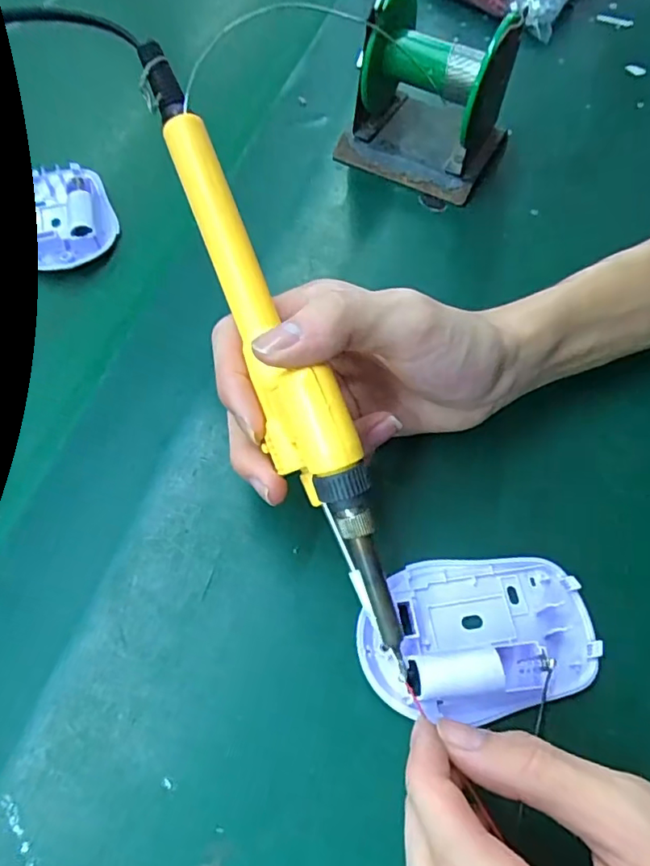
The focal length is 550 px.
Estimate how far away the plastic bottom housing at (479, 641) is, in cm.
22.2
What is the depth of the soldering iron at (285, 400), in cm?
19.8
